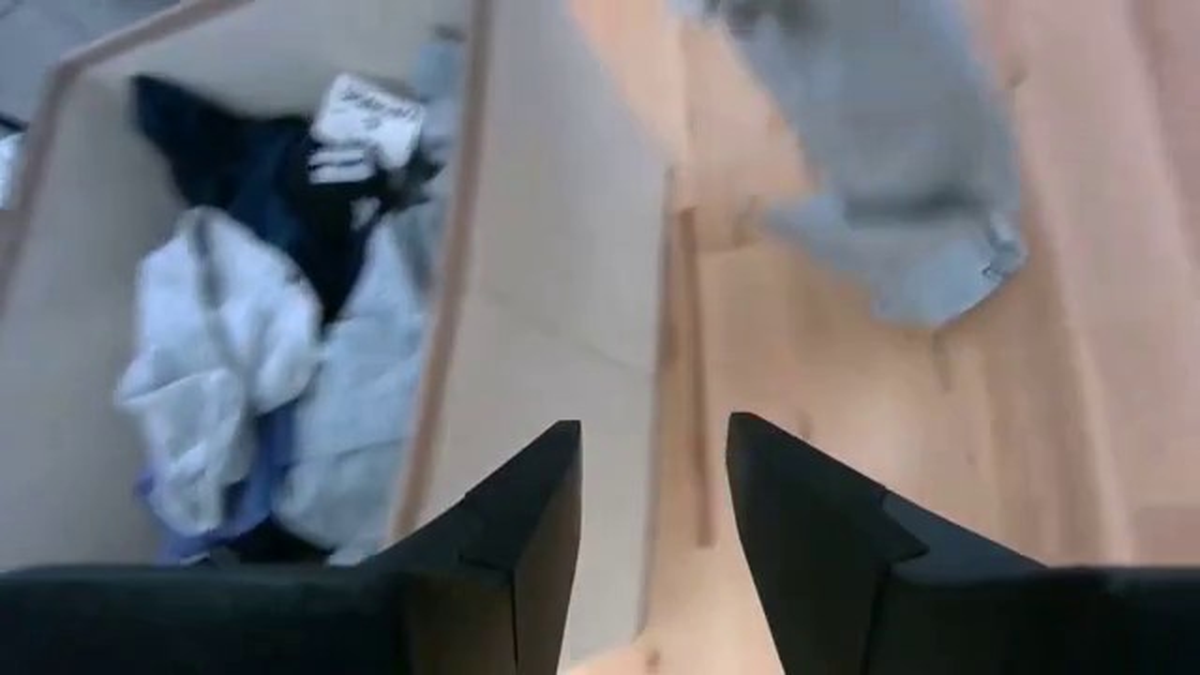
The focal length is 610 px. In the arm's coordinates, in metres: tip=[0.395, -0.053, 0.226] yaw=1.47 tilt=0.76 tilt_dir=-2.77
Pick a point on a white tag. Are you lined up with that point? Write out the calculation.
White tag: at (368, 115)
Where the gripper would land if it went straight down: (806, 508)
Error right in the picture ≈ -0.177 m
Error up in the picture ≈ 0.189 m
Picture right, in the arm's axes = (cos(yaw), sin(yaw)) = (cos(1.47), sin(1.47)) = (0.101, 0.995)
Picture up, in the arm's axes = (-sin(yaw), cos(yaw)) = (-0.995, 0.101)
Move = error right × picture right + error up × picture up = -0.177 × (0.101, 0.995) + 0.189 × (-0.995, 0.101) = (-0.206, -0.157) m
Target = tip + move = (0.395, -0.053) + (-0.206, -0.157) = (0.189, -0.210) m
Length of the move = √((-0.206)² + (-0.157)²) = 0.259 m
Lined up (within 0.02 m)? 0.259 ≥ 0.02, so no
